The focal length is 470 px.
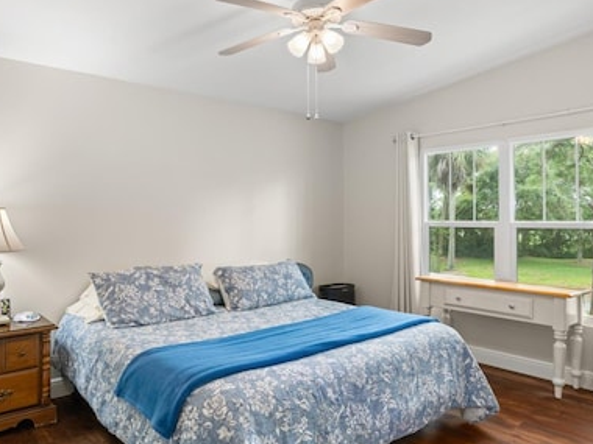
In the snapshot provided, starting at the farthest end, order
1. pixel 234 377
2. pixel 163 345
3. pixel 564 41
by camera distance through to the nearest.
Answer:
pixel 564 41 → pixel 163 345 → pixel 234 377

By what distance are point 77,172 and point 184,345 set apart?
1710 millimetres

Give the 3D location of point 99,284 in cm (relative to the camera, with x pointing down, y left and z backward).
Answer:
(41, 130, -296)

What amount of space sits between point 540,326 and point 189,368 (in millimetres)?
3074

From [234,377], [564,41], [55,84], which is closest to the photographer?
[234,377]

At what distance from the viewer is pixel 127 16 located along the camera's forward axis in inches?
106

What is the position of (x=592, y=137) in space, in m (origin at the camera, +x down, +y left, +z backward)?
(-0.64, -2.23, -3.78)

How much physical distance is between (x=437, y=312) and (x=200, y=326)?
7.46 feet

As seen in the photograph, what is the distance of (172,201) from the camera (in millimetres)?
3861

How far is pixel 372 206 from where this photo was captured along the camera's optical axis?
5.02 m

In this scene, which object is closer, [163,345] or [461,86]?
[163,345]

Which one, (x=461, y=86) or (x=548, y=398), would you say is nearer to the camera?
(x=548, y=398)

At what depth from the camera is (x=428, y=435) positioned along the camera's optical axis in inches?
114

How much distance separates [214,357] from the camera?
2207 mm

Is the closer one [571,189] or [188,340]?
[188,340]

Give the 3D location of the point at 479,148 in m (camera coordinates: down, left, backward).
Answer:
(-0.66, -1.61, -4.33)

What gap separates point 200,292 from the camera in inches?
131

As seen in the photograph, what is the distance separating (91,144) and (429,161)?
10.3 ft

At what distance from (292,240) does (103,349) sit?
2546 millimetres

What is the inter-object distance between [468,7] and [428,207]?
6.82 ft

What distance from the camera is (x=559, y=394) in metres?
3.52

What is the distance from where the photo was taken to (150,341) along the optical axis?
2505mm

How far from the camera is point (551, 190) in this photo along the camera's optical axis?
398 cm
